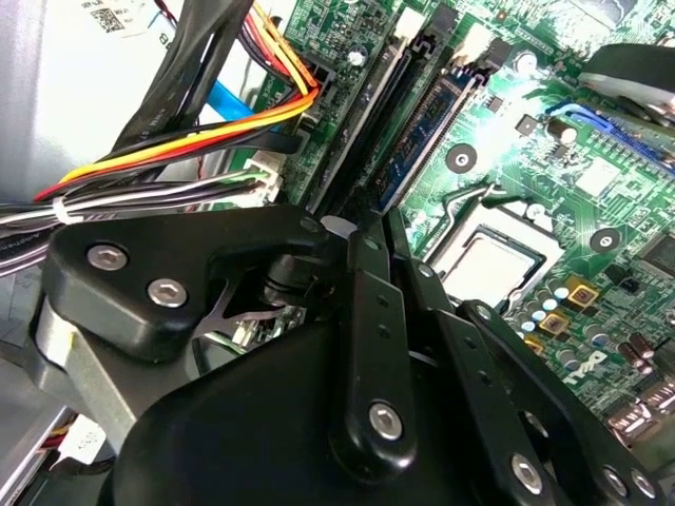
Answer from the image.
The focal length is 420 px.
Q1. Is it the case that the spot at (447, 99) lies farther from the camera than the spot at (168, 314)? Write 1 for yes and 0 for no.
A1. 1

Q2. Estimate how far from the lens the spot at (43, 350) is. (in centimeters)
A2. 7.8 cm.

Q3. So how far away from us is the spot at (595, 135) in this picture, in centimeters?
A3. The camera is 15.6 cm from the spot at (595, 135).

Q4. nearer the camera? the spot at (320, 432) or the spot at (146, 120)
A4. The closer one is the spot at (320, 432).

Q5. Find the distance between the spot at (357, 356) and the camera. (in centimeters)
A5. About 7.5 cm from the camera.

